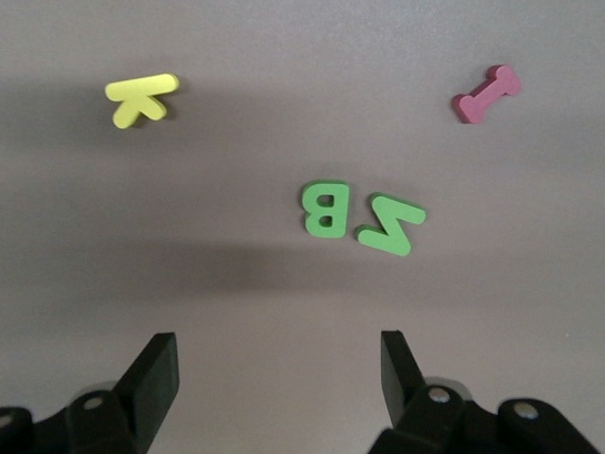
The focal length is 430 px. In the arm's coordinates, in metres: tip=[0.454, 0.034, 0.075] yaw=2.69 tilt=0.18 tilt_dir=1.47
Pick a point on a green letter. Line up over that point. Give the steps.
Green letter: at (325, 197)
Where the gripper would land: (277, 252)
Error right in the picture: about 0.027 m
Error up in the picture: about 0.033 m
Picture right, in the arm's axes = (cos(yaw), sin(yaw)) = (cos(2.69), sin(2.69)) = (-0.900, 0.436)
Picture up, in the arm's axes = (-sin(yaw), cos(yaw)) = (-0.436, -0.900)
Move = error right * picture right + error up * picture up = 0.027 * (-0.900, 0.436) + 0.033 * (-0.436, -0.900) = (-0.039, -0.018) m
Target = tip + move = (0.454, 0.034) + (-0.039, -0.018) = (0.415, 0.016) m
Distance to move = sqrt((-0.039)^2 + (-0.018)^2) = 0.043 m
Lined up already (within 0.02 m)? 0.043 >= 0.02, so no
